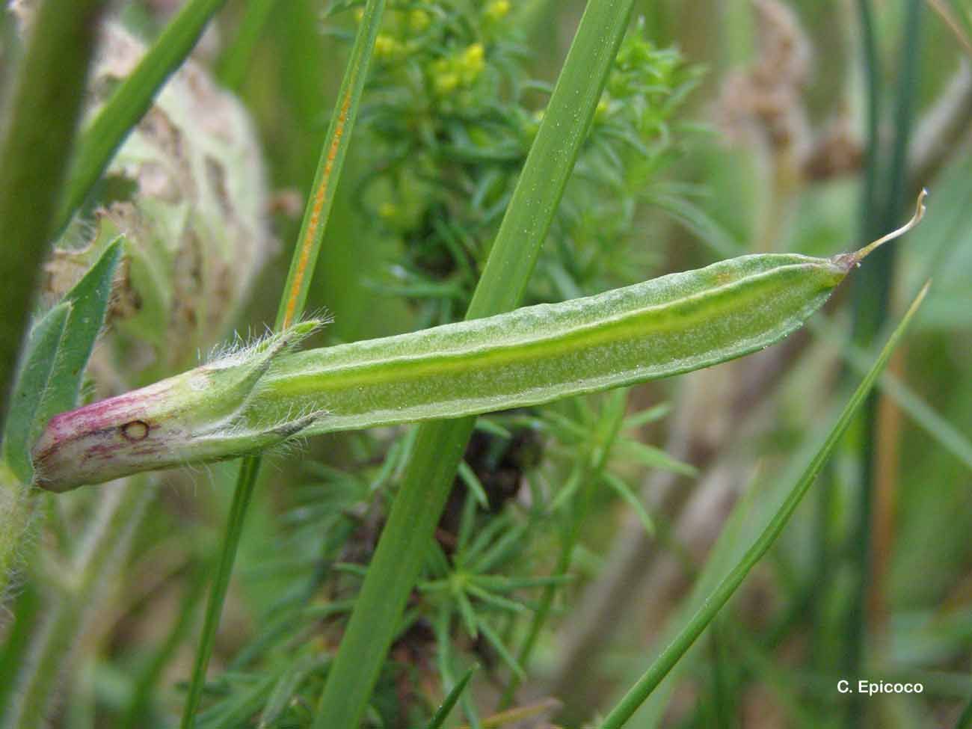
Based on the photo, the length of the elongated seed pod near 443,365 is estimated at 5.1 cm.
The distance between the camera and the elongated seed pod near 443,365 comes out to 8.0 cm.
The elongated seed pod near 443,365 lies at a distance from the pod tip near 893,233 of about 2.7 cm.
